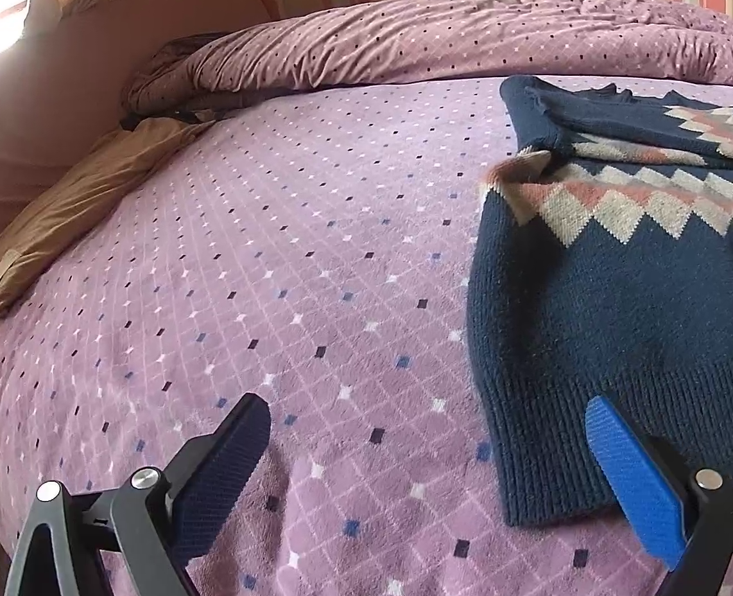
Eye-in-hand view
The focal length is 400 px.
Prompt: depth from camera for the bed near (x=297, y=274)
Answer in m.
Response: 0.310 m.

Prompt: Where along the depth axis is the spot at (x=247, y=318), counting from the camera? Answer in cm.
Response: 28.4 cm.

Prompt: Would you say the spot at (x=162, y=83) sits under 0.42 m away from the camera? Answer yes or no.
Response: No.

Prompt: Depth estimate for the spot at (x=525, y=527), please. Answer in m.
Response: 0.141 m.

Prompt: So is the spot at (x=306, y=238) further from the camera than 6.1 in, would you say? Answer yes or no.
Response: Yes.

